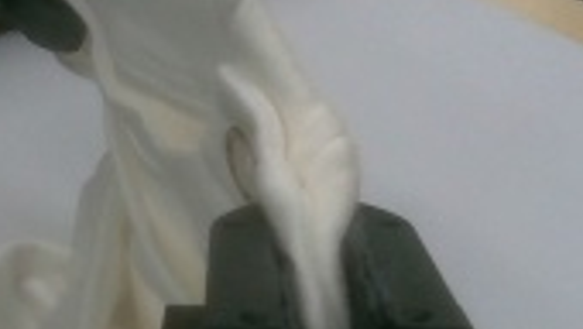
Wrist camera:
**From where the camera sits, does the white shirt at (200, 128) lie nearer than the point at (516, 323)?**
Yes

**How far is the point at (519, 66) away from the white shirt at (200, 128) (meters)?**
0.357 meters

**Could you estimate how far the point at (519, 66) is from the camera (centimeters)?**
46.3 centimeters

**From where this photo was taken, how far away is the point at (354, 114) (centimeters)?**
41.8 centimeters

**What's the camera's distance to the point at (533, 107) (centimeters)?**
42.8 centimeters

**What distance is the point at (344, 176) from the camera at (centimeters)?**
11.4 centimeters

